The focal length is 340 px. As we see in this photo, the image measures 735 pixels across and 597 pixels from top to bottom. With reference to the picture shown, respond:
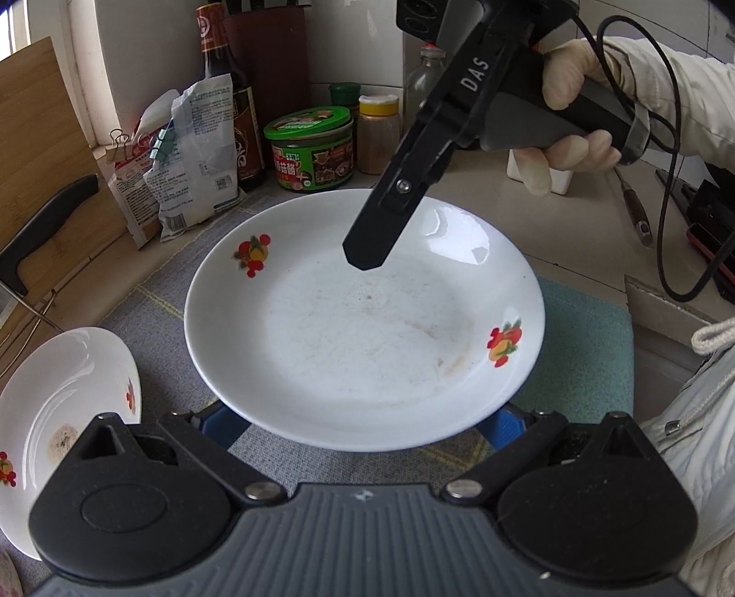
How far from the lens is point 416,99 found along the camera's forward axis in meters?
0.347

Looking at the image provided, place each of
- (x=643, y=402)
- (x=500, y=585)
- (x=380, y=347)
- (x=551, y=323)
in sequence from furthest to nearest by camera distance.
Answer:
1. (x=643, y=402)
2. (x=551, y=323)
3. (x=380, y=347)
4. (x=500, y=585)

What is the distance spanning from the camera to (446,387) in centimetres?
14.5

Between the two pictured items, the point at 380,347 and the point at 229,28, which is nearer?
the point at 380,347

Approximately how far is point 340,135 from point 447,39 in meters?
0.194

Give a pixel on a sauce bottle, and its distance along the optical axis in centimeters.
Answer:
[245, 126], 33.4 centimeters

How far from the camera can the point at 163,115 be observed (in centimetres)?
29.5

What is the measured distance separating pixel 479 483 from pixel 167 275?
1.029 ft

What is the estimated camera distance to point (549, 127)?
144 mm

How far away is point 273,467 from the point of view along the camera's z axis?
170 mm

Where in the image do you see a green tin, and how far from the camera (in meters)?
(312, 147), 0.332 meters

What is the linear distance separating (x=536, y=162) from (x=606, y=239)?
239 mm

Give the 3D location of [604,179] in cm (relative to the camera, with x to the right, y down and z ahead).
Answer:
(40.0, -21.2, 43.2)

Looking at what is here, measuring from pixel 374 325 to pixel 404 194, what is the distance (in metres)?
0.077

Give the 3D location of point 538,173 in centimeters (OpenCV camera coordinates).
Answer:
(9.6, -7.4, 15.9)

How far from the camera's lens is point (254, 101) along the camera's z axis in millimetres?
342

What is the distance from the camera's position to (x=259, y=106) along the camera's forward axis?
1.156ft

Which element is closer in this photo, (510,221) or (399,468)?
(399,468)

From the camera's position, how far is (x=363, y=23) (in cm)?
31.9
